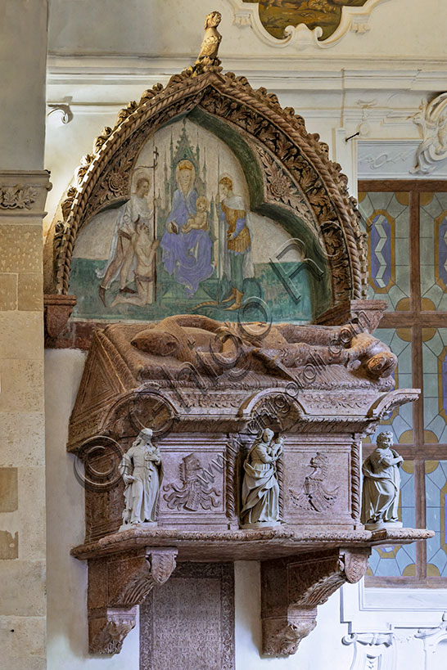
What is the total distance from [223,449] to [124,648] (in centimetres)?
167

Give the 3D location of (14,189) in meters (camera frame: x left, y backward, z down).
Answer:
(1.15, -10.19, -0.80)

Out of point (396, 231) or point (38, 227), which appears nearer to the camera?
point (38, 227)

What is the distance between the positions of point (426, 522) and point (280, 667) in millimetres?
1716

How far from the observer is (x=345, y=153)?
12436mm

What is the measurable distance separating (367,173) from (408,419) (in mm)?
1765

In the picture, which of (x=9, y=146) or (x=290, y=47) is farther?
(x=290, y=47)

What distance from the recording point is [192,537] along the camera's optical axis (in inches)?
387

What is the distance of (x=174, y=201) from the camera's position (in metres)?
11.6

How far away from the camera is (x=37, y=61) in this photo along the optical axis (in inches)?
397

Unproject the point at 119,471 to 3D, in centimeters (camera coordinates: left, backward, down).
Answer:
(58, -1029, 76)

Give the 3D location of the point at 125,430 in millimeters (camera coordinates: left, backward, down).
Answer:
(542, -10231, 530)

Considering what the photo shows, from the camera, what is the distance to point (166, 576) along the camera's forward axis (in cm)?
987

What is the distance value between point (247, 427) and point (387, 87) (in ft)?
10.5

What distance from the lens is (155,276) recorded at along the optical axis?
1155cm

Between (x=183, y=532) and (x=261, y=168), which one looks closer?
(x=183, y=532)

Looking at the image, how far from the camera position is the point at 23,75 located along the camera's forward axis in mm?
10105

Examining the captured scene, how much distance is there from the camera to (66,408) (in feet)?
36.9

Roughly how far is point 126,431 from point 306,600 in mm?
1657

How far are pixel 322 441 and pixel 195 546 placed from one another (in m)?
1.06

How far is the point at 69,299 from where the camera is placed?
10798 millimetres
